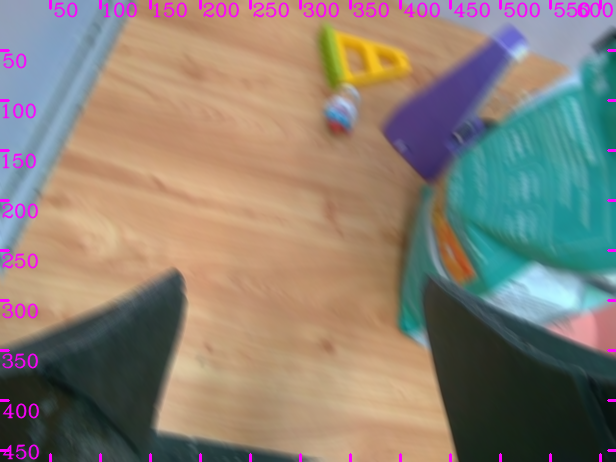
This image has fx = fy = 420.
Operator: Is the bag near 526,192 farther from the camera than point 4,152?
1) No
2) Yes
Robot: 1)
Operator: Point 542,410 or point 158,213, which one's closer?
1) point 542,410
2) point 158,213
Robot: 1)
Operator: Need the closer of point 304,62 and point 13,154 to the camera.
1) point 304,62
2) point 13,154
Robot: 2)
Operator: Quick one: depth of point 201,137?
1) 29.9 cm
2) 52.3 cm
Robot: 2)
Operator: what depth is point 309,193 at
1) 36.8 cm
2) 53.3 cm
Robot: 2)
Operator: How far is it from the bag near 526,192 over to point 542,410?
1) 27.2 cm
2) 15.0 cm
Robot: 1)
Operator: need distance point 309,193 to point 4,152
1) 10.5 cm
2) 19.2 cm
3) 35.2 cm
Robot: 3)
